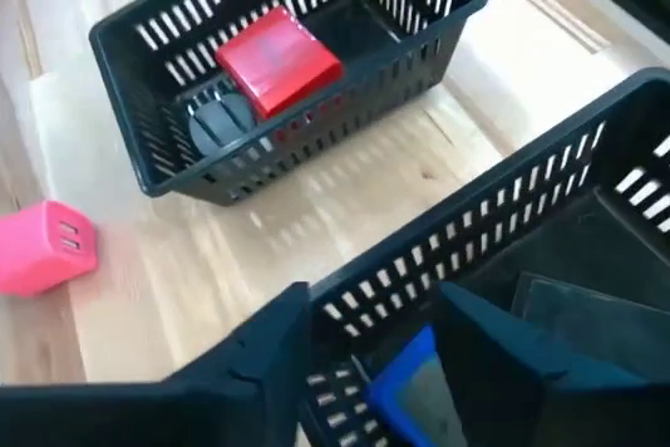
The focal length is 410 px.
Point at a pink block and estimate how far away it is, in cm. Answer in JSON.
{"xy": [34, 249], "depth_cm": 18.6}
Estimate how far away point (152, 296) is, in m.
0.20
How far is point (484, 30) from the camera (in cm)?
21.9
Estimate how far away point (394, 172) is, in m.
0.20
